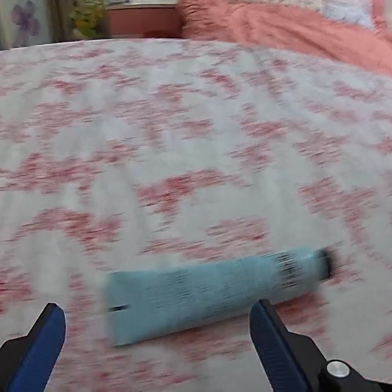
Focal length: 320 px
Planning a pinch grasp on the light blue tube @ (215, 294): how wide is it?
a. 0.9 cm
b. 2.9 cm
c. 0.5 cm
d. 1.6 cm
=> b
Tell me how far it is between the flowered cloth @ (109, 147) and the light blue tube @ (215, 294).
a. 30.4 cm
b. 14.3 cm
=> b
